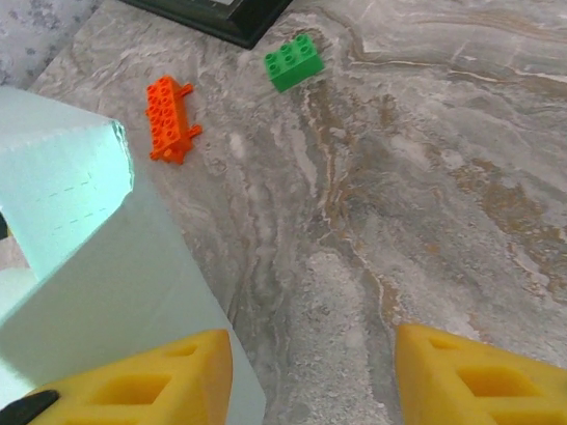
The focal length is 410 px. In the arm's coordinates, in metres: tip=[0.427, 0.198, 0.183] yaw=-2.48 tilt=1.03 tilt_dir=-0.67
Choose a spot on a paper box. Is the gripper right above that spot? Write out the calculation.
Paper box: at (82, 296)
Where the gripper would land: (424, 397)
Offset right in the picture ~ -0.042 m
Offset up in the picture ~ 0.008 m
Picture right, in the arm's axes = (cos(yaw), sin(yaw)) = (cos(-2.48), sin(-2.48)) = (-0.789, -0.614)
Picture up, in the arm's axes = (-sin(yaw), cos(yaw)) = (0.614, -0.789)
Move = offset right * picture right + offset up * picture up = -0.042 * (-0.789, -0.614) + 0.008 * (0.614, -0.789) = (0.038, 0.019) m
Target = tip + move = (0.427, 0.198) + (0.038, 0.019) = (0.465, 0.217) m
Distance to move = sqrt(0.038**2 + 0.019**2) = 0.042 m
Lined up (within 0.02 m)? 0.042 >= 0.02, so no
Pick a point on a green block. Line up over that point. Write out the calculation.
Green block: at (294, 62)
Where the gripper would land: (424, 397)
Offset right in the picture ~ -0.066 m
Offset up in the picture ~ 0.265 m
Picture right, in the arm's axes = (cos(yaw), sin(yaw)) = (cos(-2.48), sin(-2.48)) = (-0.789, -0.614)
Picture up, in the arm's axes = (-sin(yaw), cos(yaw)) = (0.614, -0.789)
Move = offset right * picture right + offset up * picture up = -0.066 * (-0.789, -0.614) + 0.265 * (0.614, -0.789) = (0.215, -0.169) m
Target = tip + move = (0.427, 0.198) + (0.215, -0.169) = (0.642, 0.029) m
Distance to move = sqrt(0.215**2 + (-0.169)**2) = 0.273 m
Already lined up (within 0.02 m)? 0.273 >= 0.02, so no
